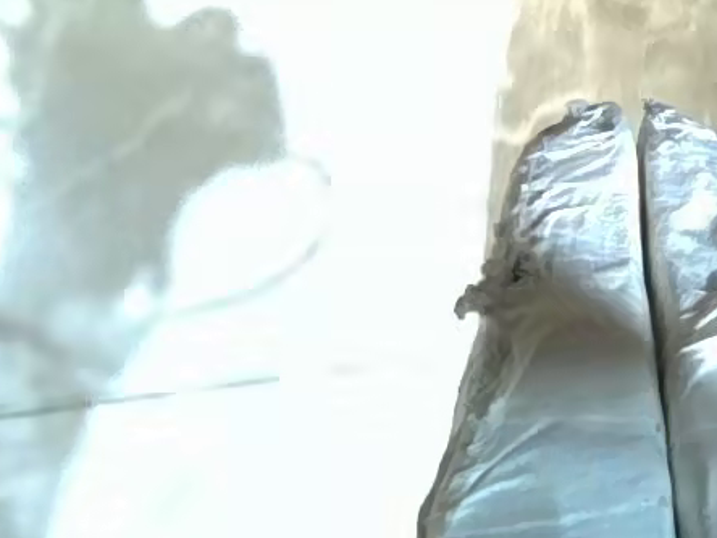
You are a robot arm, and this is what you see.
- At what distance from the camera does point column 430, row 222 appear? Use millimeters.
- 573 millimeters
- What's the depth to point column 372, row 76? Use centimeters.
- 53.2 centimeters
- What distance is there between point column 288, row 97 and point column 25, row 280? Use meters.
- 0.147 meters
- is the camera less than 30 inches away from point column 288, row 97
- yes
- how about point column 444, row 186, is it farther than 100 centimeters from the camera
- no
